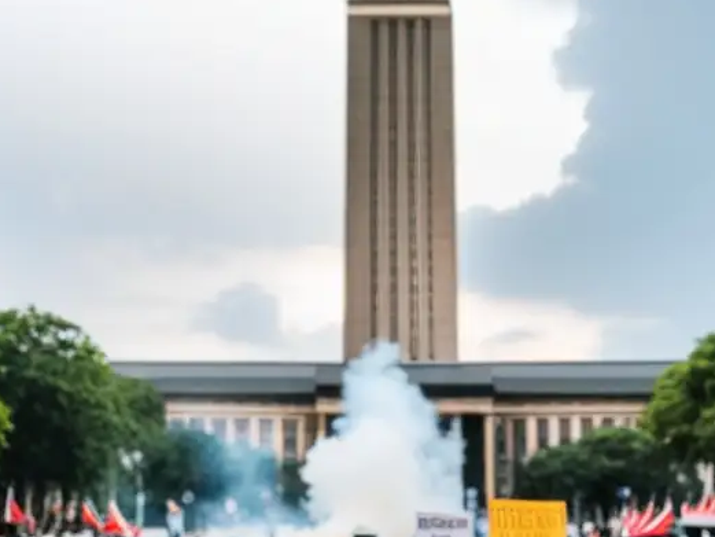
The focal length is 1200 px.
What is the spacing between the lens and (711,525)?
141 feet

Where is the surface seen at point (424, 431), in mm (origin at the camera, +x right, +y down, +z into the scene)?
(3833, 9315, 68024)

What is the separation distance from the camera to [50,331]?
6595 cm

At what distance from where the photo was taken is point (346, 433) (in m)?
66.9

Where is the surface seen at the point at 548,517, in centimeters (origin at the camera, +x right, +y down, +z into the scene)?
(251, 327, 1563)

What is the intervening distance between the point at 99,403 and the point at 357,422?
1426 centimetres

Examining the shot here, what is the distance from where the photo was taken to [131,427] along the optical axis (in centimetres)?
7604

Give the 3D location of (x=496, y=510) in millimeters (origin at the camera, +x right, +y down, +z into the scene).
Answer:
(1781, 3105, 15257)

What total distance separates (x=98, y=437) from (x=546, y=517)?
52749 millimetres

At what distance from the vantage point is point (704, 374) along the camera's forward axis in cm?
6694

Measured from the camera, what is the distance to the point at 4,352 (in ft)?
207

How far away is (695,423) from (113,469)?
33744 millimetres

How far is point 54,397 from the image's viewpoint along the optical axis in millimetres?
62705

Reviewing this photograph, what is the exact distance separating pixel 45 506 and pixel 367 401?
21.1 meters

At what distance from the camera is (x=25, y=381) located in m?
62.3

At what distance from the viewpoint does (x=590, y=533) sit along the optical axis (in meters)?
48.8
